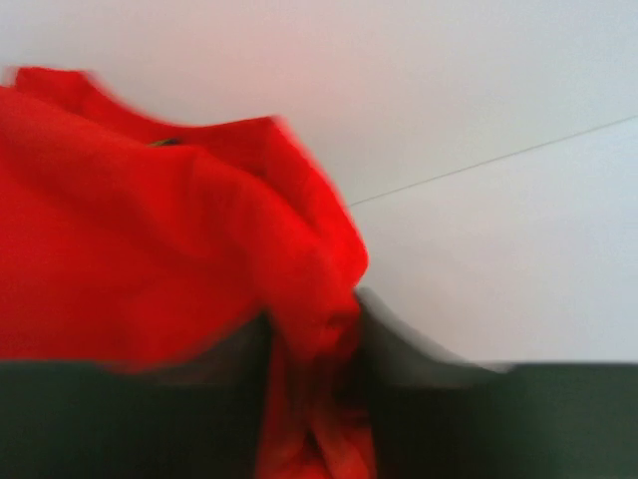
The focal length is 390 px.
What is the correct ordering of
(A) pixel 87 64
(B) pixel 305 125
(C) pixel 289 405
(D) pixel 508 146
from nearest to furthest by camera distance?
(C) pixel 289 405 < (A) pixel 87 64 < (B) pixel 305 125 < (D) pixel 508 146

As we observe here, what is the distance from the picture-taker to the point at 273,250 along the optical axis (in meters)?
0.131

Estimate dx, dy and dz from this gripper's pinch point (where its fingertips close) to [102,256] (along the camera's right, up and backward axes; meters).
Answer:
(-0.102, 0.013, -0.036)

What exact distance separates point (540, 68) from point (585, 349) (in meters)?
0.192

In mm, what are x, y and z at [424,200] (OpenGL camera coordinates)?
(104, 43, -389)

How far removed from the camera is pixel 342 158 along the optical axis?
347 millimetres

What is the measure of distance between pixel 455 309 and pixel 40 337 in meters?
0.298

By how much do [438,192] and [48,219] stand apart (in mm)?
314

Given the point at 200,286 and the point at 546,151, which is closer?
the point at 200,286

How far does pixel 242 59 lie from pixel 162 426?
0.227 metres

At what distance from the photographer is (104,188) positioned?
0.179 metres

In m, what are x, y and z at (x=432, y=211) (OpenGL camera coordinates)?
(0.110, 0.032, -0.381)

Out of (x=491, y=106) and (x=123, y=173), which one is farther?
(x=491, y=106)

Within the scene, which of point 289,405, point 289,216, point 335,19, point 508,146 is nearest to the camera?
point 289,405

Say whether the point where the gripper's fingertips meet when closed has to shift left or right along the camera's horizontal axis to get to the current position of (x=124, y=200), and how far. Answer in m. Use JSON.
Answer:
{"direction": "left", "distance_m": 0.087}

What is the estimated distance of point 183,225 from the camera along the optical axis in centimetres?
17.4

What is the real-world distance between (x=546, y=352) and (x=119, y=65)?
0.351m

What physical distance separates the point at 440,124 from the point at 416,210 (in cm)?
11.5

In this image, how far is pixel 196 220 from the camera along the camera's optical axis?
0.171 meters

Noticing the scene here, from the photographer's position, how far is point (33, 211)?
192 mm

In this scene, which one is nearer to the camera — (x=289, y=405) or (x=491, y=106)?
(x=289, y=405)

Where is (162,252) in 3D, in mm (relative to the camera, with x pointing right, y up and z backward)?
(-72, -4, -181)

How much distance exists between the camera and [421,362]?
7.7cm

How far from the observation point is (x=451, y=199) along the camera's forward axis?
36.8cm

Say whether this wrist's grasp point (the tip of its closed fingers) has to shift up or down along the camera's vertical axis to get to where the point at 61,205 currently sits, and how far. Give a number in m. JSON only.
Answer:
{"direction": "up", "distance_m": 0.038}

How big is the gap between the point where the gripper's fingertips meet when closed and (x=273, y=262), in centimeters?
2.8

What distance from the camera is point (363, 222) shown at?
43.9cm
